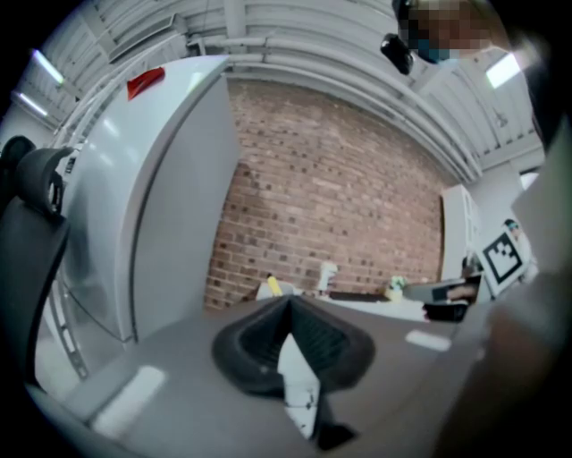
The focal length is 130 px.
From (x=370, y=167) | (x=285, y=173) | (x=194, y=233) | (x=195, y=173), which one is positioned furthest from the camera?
(x=370, y=167)

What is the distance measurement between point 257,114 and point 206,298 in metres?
1.35

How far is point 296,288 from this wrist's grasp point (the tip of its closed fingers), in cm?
72.3

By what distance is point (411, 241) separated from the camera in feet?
2.99

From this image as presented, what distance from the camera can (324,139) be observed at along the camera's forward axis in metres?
0.90

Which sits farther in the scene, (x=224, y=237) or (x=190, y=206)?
(x=224, y=237)

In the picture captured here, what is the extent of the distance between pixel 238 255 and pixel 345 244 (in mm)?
668

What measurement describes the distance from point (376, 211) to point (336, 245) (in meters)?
0.43

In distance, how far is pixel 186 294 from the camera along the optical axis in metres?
0.45

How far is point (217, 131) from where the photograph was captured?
41.1cm

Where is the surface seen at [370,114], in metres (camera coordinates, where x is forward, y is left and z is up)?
(1.024, -0.880, 1.199)

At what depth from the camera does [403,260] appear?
2.890ft

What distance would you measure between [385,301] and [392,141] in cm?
145.9

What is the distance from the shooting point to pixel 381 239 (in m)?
0.87

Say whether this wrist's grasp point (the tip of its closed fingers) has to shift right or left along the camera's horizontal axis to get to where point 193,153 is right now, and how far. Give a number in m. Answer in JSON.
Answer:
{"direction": "left", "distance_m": 0.291}

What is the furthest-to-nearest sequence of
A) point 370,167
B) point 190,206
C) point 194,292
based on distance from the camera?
point 370,167 > point 194,292 > point 190,206

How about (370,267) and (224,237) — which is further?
(370,267)

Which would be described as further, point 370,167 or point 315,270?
point 370,167

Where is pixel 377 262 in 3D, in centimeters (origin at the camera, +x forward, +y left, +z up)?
(84.7, -65.4, -24.3)

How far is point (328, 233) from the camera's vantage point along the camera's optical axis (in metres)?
0.82

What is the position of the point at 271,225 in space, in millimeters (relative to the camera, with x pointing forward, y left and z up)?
(786, 91, 17)

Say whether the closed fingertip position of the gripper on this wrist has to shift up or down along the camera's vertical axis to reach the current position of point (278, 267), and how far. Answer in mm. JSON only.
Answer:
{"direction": "down", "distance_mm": 175}

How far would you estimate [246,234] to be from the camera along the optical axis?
764 millimetres

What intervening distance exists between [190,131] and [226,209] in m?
0.52

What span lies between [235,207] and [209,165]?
1.120ft

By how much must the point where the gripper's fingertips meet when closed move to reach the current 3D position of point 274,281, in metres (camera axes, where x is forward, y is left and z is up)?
(0.356, 0.051, -0.136)

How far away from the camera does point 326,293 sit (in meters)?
0.65
